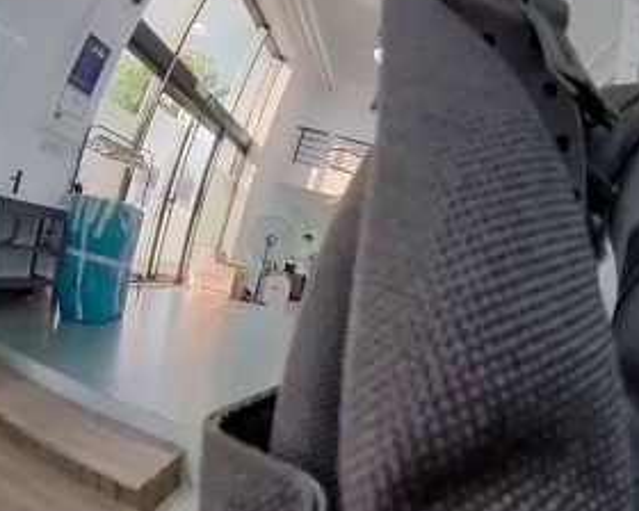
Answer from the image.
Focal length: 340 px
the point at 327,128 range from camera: 733 centimeters
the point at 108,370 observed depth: 180 centimeters
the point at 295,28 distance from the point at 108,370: 622 centimeters
